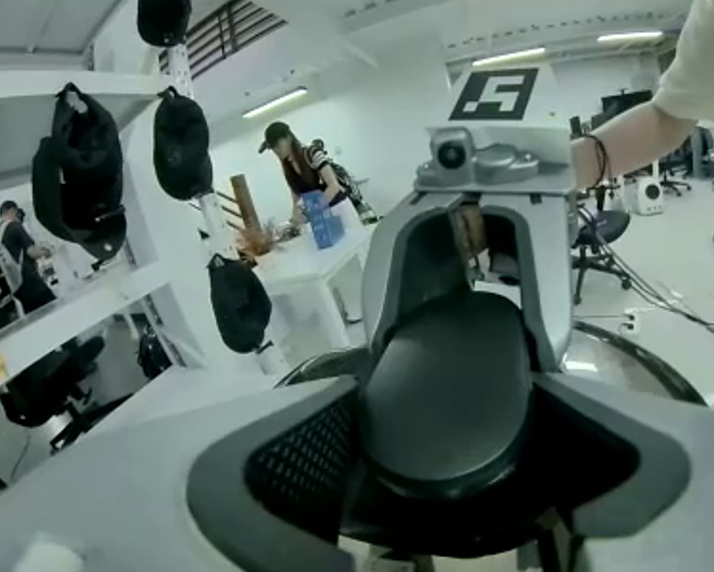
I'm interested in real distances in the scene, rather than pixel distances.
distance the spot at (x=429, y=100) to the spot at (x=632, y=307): 3785 mm.
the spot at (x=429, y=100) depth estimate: 3575 mm.
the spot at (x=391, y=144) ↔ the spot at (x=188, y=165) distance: 3922 mm.
